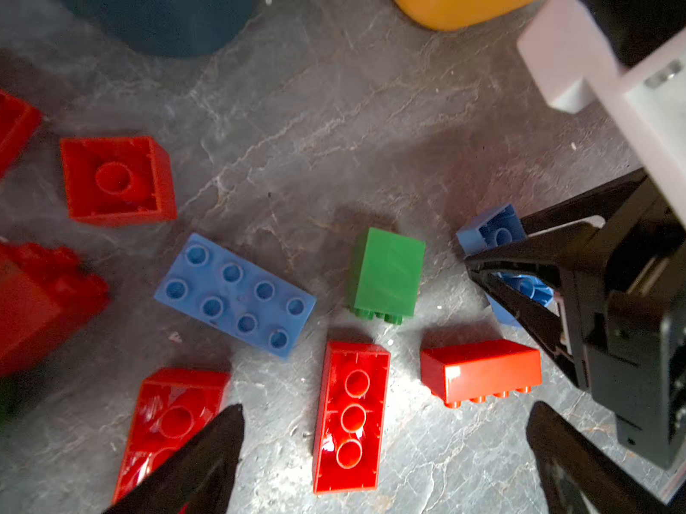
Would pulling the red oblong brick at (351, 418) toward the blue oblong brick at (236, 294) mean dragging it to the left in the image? yes
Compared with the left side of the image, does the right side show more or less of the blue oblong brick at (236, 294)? less
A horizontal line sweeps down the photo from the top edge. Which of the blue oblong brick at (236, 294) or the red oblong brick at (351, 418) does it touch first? the blue oblong brick
